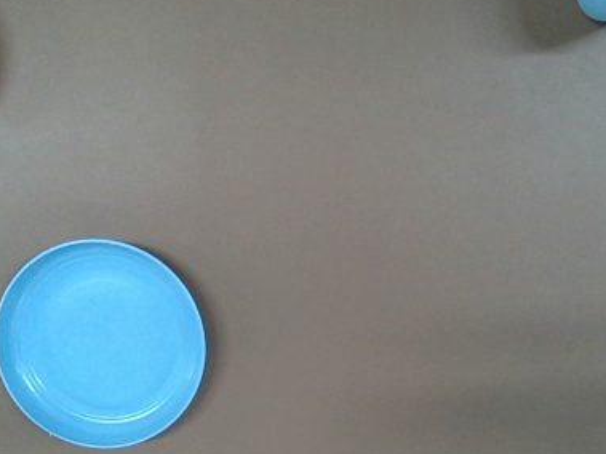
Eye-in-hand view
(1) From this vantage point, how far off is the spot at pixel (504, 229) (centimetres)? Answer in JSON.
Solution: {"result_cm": 57.7}
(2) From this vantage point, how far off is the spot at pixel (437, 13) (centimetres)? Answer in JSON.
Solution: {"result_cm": 56.6}
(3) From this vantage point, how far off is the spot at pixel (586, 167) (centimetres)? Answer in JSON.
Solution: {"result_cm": 57.7}
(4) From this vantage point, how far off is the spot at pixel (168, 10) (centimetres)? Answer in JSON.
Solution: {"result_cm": 55.9}
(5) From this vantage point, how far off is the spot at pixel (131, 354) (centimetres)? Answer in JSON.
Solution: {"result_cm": 56.9}
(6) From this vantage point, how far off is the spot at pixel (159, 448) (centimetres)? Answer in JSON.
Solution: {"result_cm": 57.8}
